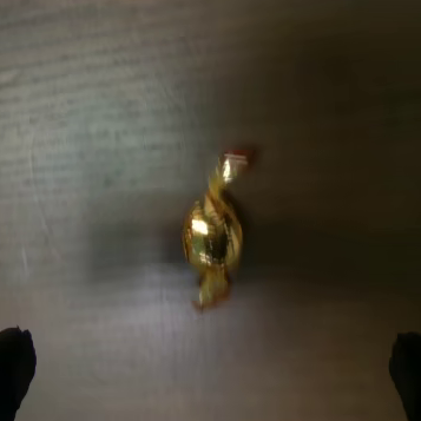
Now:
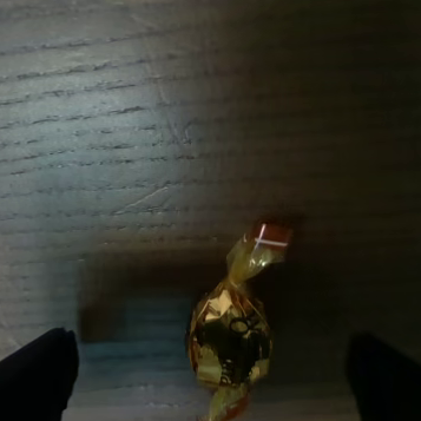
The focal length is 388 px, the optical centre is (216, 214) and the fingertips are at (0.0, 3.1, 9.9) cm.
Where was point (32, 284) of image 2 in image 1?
[70, 208]
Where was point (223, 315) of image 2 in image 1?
[206, 216]
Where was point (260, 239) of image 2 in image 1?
[228, 156]
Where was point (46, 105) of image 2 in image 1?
[81, 76]
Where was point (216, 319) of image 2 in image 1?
[201, 217]
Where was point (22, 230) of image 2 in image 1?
[64, 168]
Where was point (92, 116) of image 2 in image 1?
[113, 83]
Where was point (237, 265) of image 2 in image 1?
[214, 181]
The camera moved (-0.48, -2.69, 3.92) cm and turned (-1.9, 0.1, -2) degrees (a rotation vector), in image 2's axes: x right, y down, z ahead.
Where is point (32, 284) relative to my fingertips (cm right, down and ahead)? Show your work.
In image 1: (70, 208)
Lens distortion: small
With the camera's turn undone = (70, 208) rotated by (1.9, -0.1, 2) degrees = (70, 190)
Shift in y = 190 - 284 = -94 px
Pixels from centre = 190 - 214 = -24 px
Depth = (focal length × move down - pixels from centre × move ahead) / shift = (388 × (-2.69) - (-24) × 3.92) / (-94) = (-1043.72 - (-94.08)) / (-94) = -949.64 / (-94) = 10.1 cm
Right of the camera = (x - centre x) × depth / focal length = (32 - 216) × 10.1 / 388 = -4.8 cm
Down from the camera = (y - centre y) × depth / focal length = (284 - 214) × 10.1 / 388 = 1.8 cm
From the fingertips = (right, down, depth) - fingertips = (-4.8, 1.8, 10.1) - (0.0, 3.1, 9.9) = (-4.8, -1.3, 0.2) cm
Would closing now pinch that exact spot? maybe
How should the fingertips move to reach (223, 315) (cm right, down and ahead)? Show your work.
In image 1: (206, 216)
Lens distortion: small
With the camera's turn undone = (206, 216) rotated by (1.9, -0.1, 2) degrees = (205, 203)
Shift in y = 203 - 315 = -112 px
Pixels from centre = 203 - 214 = -11 px
Depth = (focal length × move down - pixels from centre × move ahead) / shift = (388 × (-2.69) - (-11) × 3.92) / (-112) = (-1043.72 - (-43.12)) / (-112) = -1000.6 / (-112) = 8.9 cm
Right of the camera = (x - centre x) × depth / focal length = (223 - 216) × 8.9 / 388 = 0.2 cm
Down from the camera = (y - centre y) × depth / focal length = (315 - 214) × 8.9 / 388 = 2.3 cm
From the fingertips = (right, down, depth) - fingertips = (0.2, 2.3, 8.9) - (0.0, 3.1, 9.9) = (0.2, -0.8, -1.0) cm
Would closing now pinch that exact spot? maybe
